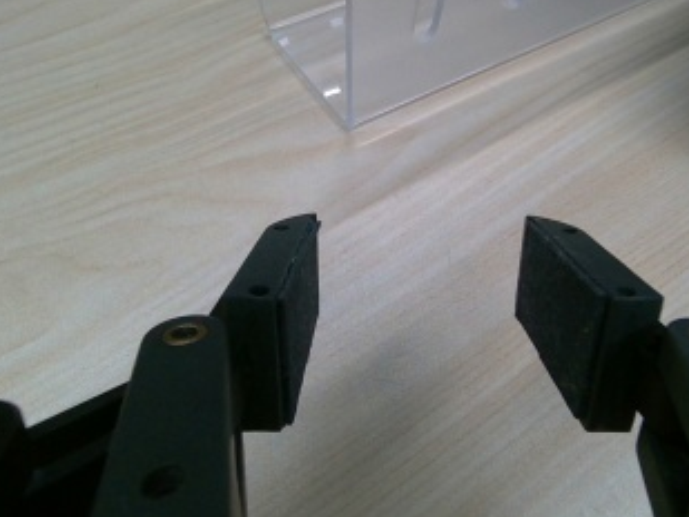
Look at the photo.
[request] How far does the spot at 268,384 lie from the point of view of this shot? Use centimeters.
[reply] 8 cm
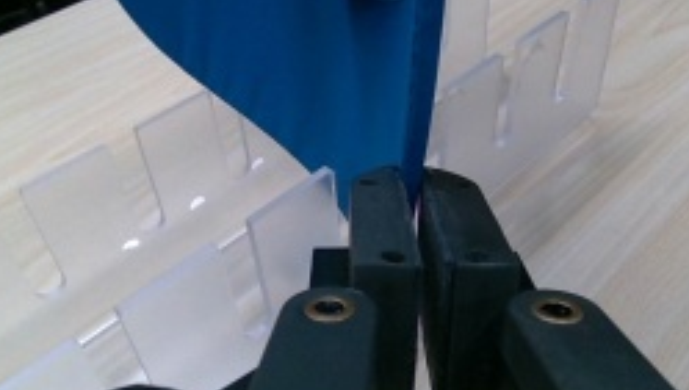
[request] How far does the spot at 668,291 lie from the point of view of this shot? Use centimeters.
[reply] 20 cm
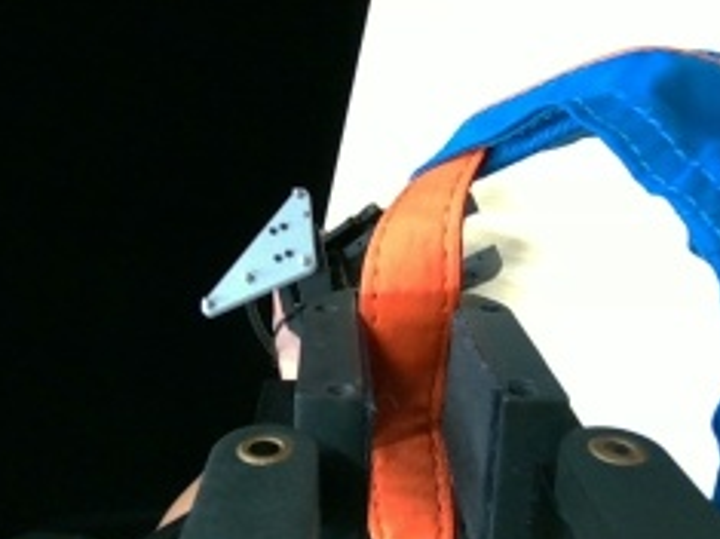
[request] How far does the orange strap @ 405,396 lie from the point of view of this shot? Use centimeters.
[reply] 11 cm
